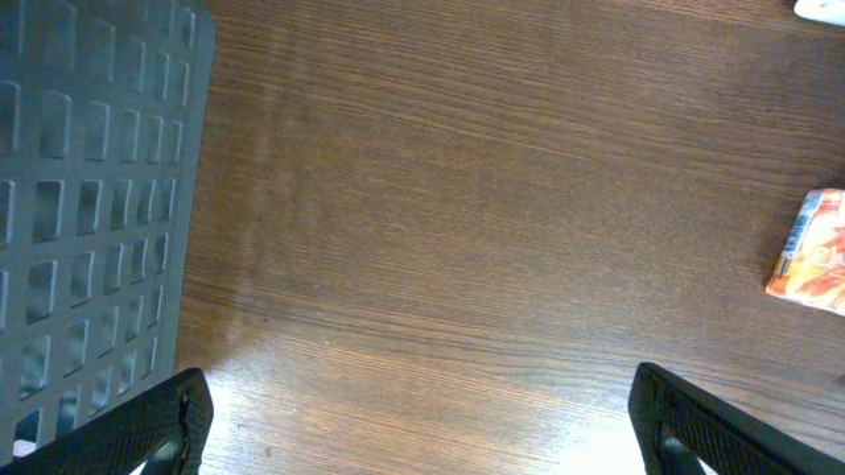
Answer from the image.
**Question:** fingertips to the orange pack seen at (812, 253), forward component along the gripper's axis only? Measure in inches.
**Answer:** 6.8 inches

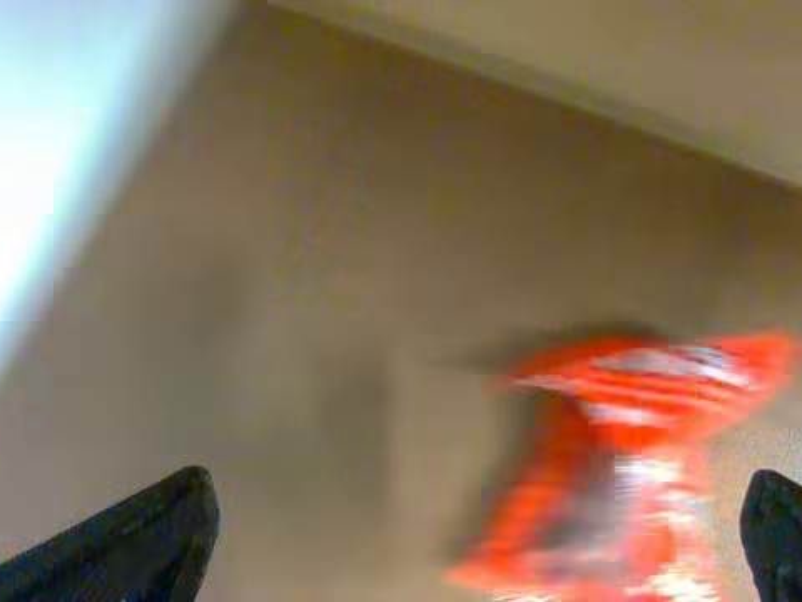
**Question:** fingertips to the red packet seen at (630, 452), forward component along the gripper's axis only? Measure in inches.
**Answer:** 4.7 inches

